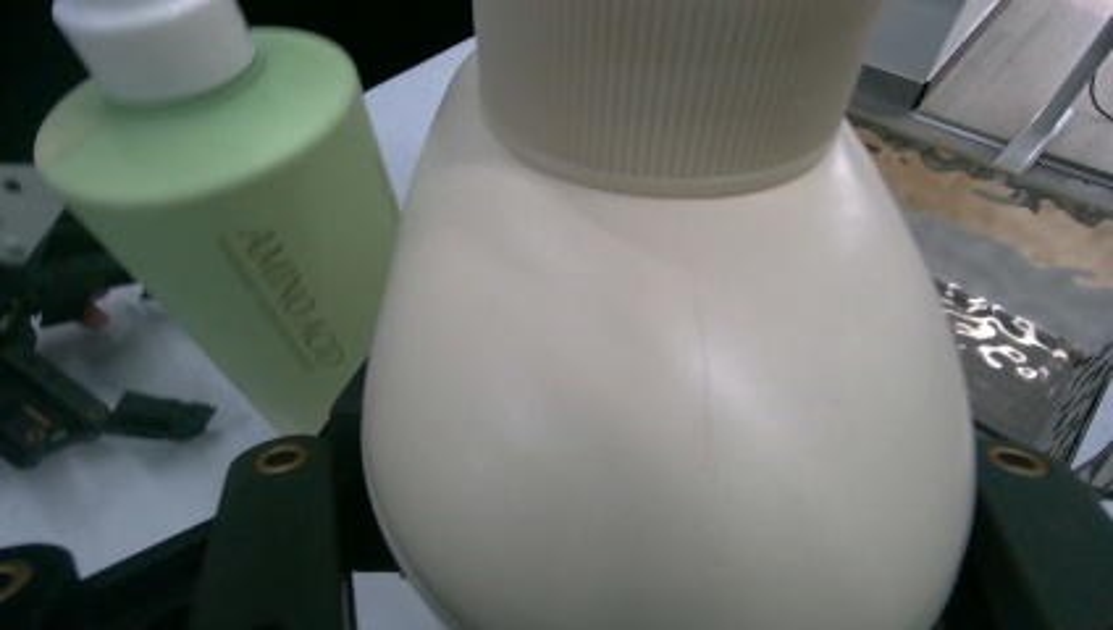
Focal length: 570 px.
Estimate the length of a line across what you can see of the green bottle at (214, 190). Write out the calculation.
Actual span: about 7.7 cm
Edge pixels: (130, 269), (351, 63)
Apparent span = sqrt((351 - 130)^2 + (269 - 63)^2) = 302 px
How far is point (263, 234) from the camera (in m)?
0.139
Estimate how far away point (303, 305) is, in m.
0.160
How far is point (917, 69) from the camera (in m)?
1.471
